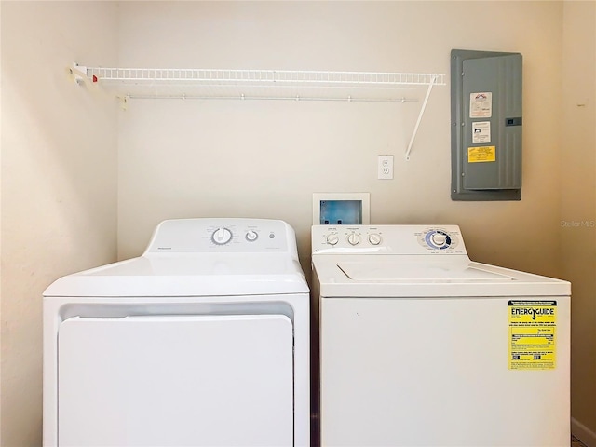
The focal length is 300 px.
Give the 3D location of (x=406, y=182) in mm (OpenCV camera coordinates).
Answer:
(556, -208, 1541)

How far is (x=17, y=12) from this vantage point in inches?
36.3

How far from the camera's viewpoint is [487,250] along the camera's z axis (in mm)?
1561

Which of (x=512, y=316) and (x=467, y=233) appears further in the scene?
(x=467, y=233)

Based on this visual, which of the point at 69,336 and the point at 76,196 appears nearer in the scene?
the point at 69,336

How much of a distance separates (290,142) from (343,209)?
43cm

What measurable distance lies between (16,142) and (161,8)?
997 mm

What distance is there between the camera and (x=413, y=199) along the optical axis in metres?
1.55

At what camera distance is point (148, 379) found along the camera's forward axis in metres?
0.74

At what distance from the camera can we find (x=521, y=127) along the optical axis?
4.84 feet

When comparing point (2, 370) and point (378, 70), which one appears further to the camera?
point (378, 70)

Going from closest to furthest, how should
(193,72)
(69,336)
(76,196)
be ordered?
(69,336)
(76,196)
(193,72)

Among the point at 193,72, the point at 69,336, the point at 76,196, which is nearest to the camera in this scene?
the point at 69,336

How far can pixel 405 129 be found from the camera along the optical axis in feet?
5.01

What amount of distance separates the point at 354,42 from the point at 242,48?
0.56m

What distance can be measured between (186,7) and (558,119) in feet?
6.42

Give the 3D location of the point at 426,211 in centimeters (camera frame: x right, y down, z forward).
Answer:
(66, -6, 155)

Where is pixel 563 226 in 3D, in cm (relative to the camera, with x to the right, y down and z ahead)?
(136, 2, 153)

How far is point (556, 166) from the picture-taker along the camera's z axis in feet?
5.10

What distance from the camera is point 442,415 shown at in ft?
2.61

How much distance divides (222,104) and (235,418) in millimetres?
1330

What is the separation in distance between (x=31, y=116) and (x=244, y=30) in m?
1.00

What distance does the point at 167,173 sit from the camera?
4.94 feet
